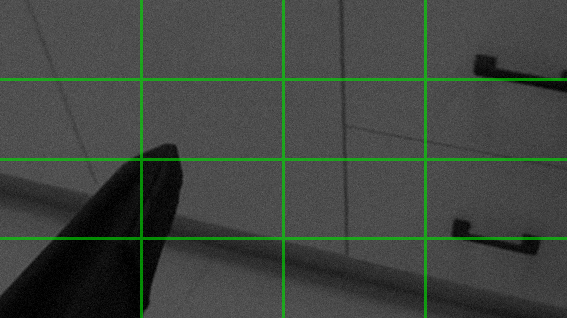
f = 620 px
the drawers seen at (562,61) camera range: 53.7 centimeters
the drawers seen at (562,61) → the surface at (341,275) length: 46.4 centimeters
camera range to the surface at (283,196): 78.5 centimeters
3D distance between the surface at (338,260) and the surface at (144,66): 35.9 centimeters
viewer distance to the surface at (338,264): 87.0 centimeters
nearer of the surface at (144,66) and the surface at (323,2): The surface at (323,2)
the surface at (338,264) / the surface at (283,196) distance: 15.4 centimeters
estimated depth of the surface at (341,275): 88.3 centimeters
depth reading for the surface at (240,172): 79.3 centimeters
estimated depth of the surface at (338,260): 85.7 centimeters
